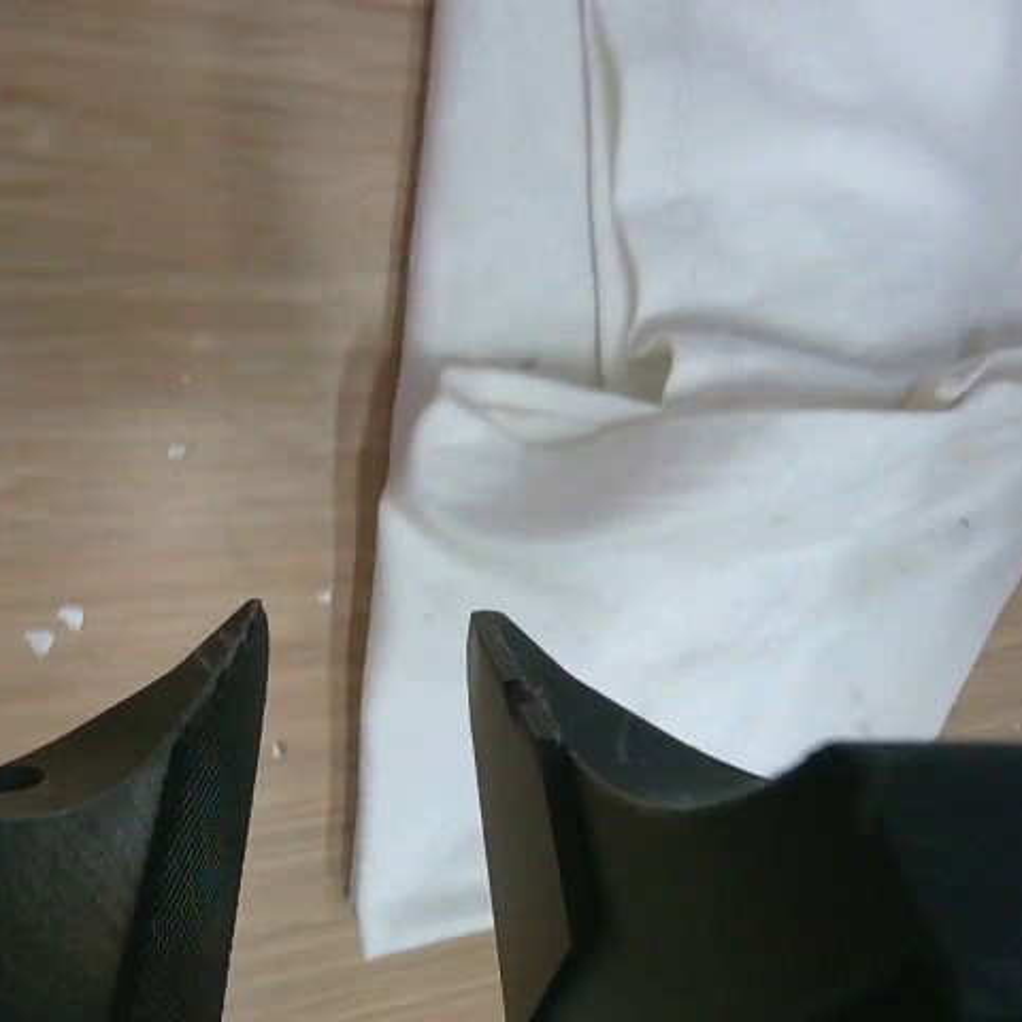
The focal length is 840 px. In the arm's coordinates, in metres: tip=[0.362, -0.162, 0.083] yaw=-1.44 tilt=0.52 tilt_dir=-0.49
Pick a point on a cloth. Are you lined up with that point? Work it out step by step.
Cloth: pixel (733, 414)
Spot straight below the gripper: (285, 470)
Error right in the picture ~ 0.111 m
Error up in the picture ~ 0.012 m
Picture right, in the arm's axes = (cos(yaw), sin(yaw)) = (cos(-1.44), sin(-1.44)) = (0.130, -0.991)
Picture up, in the arm's axes = (-sin(yaw), cos(yaw)) = (0.991, 0.130)
Move = error right * picture right + error up * picture up = 0.111 * (0.130, -0.991) + 0.012 * (0.991, 0.130) = (0.026, -0.108) m
New position = tip + move = (0.362, -0.162) + (0.026, -0.108) = (0.388, -0.270) m
Distance to move = sqrt(0.026**2 + (-0.108)**2) = 0.111 m
Lined up (within 0.02 m)? 0.111 >= 0.02, so no
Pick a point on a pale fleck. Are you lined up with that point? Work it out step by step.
Pale fleck: pixel (41, 639)
Spot straight below the gripper: (285, 470)
Error right in the picture ~ -0.064 m
Error up in the picture ~ -0.038 m
Picture right, in the arm's axes = (cos(yaw), sin(yaw)) = (cos(-1.44), sin(-1.44)) = (0.130, -0.991)
Picture up, in the arm's axes = (-sin(yaw), cos(yaw)) = (0.991, 0.130)
Move = error right * picture right + error up * picture up = -0.064 * (0.130, -0.991) + (-0.038) * (0.991, 0.130) = (-0.046, 0.058) m
New position = tip + move = (0.362, -0.162) + (-0.046, 0.058) = (0.316, -0.104) m
Distance to move = sqrt((-0.046)**2 + 0.058**2) = 0.074 m
Lined up (within 0.02 m)? 0.074 >= 0.02, so no
